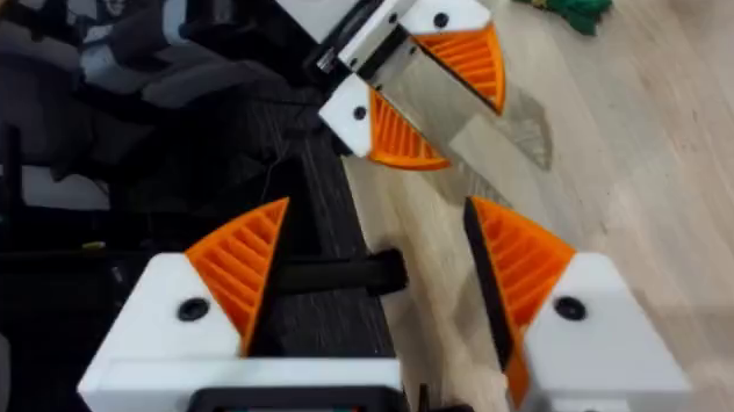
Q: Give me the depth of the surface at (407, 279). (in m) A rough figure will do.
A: 0.47 metres
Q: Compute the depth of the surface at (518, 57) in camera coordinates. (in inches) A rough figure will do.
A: 17 inches
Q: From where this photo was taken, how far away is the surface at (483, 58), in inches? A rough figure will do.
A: 11 inches
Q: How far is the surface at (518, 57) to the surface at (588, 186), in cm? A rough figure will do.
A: 15 centimetres
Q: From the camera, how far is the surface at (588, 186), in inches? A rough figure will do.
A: 15 inches
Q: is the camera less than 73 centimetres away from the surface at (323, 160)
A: No
